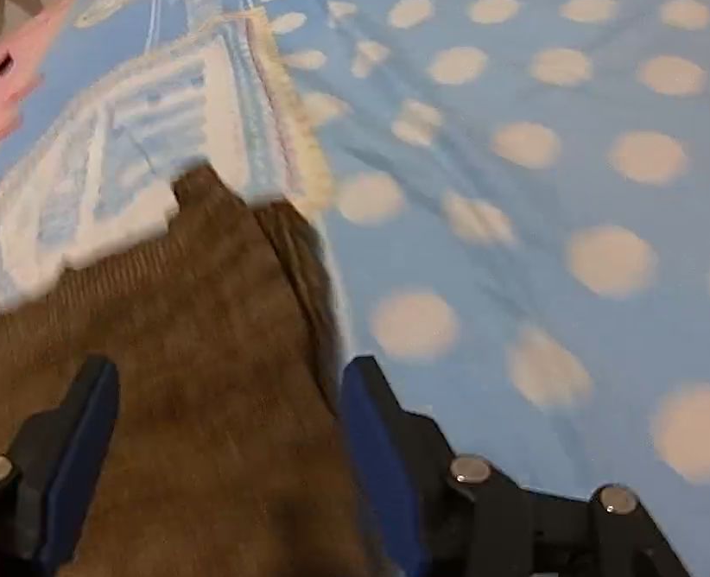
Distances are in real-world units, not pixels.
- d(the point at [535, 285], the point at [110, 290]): 8 inches
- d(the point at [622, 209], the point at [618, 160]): 1 inch
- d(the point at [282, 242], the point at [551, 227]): 4 inches
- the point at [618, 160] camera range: 8 inches
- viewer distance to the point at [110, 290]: 10 inches
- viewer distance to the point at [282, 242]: 9 inches
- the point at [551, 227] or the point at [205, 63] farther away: The point at [205, 63]
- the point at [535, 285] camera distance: 7 inches
